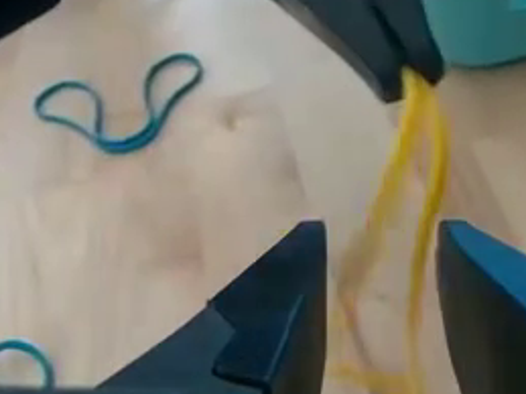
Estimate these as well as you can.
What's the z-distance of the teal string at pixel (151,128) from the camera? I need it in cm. approximately 32.6 cm
